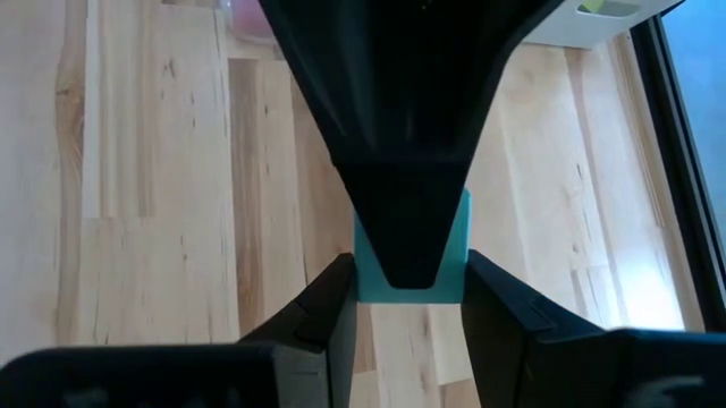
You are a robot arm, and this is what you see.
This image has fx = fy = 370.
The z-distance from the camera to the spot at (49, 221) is 21.5cm.
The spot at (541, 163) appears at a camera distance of 32.8cm.
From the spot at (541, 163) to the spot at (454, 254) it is 27.2cm.
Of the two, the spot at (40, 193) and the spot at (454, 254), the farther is the spot at (40, 193).
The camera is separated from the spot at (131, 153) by 23.5cm.
